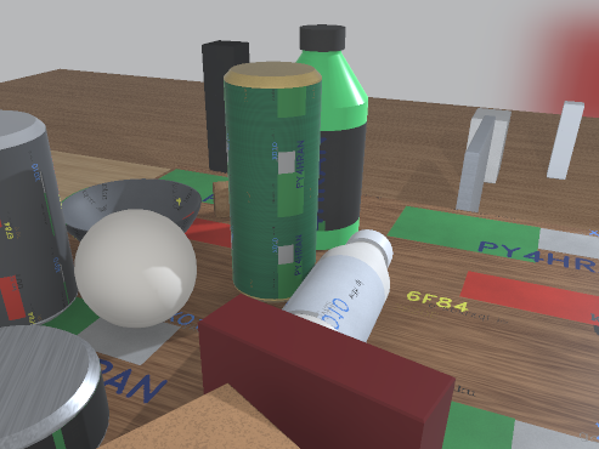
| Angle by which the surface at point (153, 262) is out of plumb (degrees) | 29° |
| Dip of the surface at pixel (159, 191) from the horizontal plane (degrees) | 62° |
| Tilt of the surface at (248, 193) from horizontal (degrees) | 90° |
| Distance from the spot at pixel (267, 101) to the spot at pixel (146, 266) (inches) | 4.1 inches |
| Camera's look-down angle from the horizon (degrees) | 24° |
